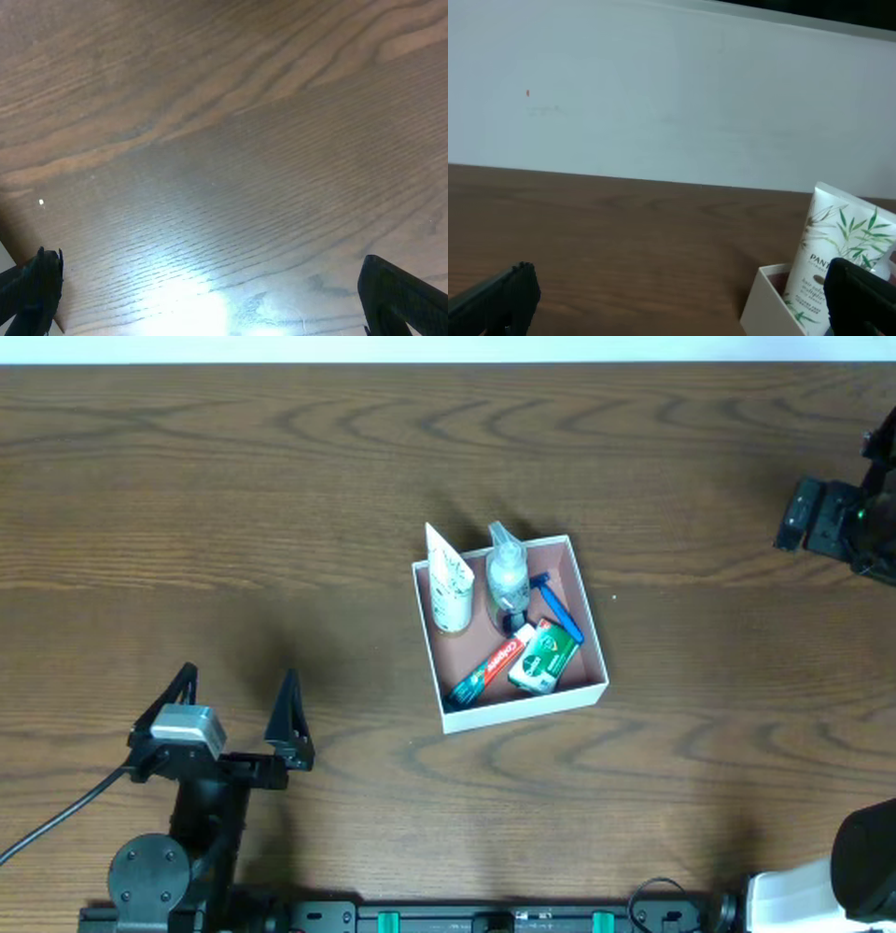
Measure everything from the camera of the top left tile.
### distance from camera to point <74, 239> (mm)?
305mm

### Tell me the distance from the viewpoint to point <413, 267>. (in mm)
316mm

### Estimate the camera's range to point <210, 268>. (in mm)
312mm

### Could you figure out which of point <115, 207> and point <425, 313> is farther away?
point <115, 207>

